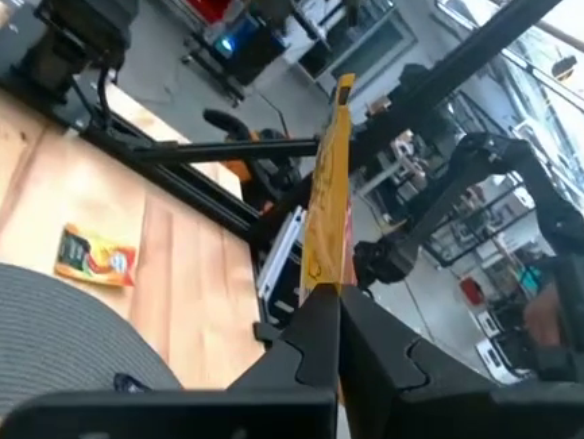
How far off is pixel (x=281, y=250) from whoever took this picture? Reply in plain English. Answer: The distance from the camera to pixel (x=281, y=250) is 669 mm.
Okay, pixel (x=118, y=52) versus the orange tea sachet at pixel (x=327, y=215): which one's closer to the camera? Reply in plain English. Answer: Between pixel (x=118, y=52) and the orange tea sachet at pixel (x=327, y=215), the one closer to the camera is the orange tea sachet at pixel (x=327, y=215).
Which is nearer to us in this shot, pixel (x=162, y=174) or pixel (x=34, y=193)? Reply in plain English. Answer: Of pixel (x=162, y=174) and pixel (x=34, y=193), the shallower in depth is pixel (x=34, y=193).
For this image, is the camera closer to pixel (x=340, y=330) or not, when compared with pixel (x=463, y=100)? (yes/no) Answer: yes
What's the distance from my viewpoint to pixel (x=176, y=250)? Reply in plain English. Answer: From where the picture was taken, pixel (x=176, y=250) is about 554 mm away.
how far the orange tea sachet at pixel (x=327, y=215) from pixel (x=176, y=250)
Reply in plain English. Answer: Between the orange tea sachet at pixel (x=327, y=215) and pixel (x=176, y=250), the distance is 467 mm.
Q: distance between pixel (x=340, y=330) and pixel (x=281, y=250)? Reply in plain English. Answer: distance from pixel (x=340, y=330) to pixel (x=281, y=250) is roughly 587 mm
